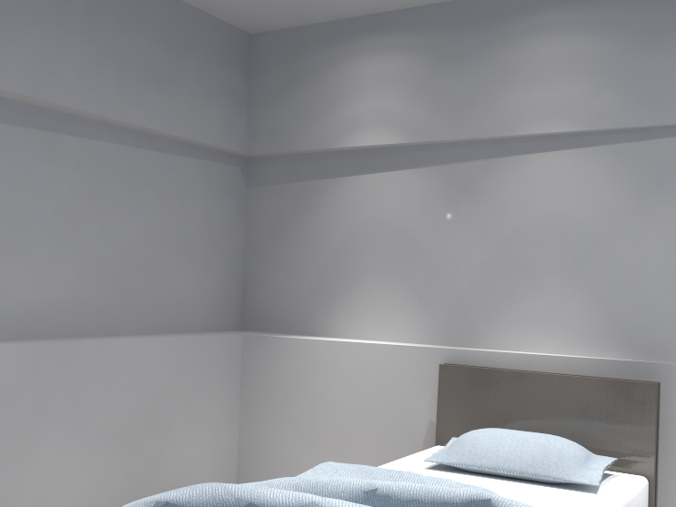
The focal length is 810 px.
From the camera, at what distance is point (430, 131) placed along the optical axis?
4.39 metres

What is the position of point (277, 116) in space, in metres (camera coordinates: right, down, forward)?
(-0.37, -0.83, 4.89)

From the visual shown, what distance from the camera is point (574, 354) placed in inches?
158

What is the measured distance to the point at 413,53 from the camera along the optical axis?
4465mm

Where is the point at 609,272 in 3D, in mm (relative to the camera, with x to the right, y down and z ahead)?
(1300, 92, 3951)

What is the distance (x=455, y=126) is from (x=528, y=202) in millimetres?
562

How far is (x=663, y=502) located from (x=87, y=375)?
2735mm

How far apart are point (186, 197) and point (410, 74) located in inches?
56.7

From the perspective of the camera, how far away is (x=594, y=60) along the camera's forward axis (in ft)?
13.1

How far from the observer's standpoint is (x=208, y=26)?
183 inches

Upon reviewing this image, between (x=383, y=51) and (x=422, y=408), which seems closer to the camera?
(x=422, y=408)

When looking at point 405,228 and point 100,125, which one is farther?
point 405,228

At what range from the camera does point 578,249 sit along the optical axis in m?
4.03

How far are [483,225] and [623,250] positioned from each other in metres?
0.71

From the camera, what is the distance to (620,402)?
3680 millimetres

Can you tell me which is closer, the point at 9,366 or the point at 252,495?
the point at 252,495

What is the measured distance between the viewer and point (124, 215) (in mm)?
4206

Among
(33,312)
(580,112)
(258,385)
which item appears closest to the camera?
(33,312)

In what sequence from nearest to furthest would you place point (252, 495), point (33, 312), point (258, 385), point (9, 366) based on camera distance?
point (252, 495) < point (9, 366) < point (33, 312) < point (258, 385)

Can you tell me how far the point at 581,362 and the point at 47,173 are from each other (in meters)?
2.71

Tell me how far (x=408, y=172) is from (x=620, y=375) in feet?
5.06

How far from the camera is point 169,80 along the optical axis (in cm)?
435

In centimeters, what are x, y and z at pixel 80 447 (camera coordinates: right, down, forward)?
(-122, 92, 375)
